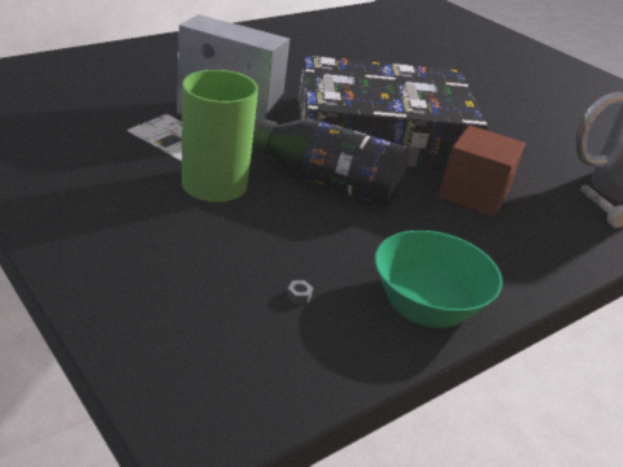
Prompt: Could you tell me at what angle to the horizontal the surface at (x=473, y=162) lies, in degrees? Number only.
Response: 89

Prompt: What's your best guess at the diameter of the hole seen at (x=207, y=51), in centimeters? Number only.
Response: 1.5

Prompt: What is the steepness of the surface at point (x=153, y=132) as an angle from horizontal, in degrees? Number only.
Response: 0

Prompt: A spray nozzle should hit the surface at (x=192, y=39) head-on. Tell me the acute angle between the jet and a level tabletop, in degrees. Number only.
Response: 0

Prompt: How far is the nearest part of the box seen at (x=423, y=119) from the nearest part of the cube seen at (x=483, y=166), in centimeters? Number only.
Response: 0.5

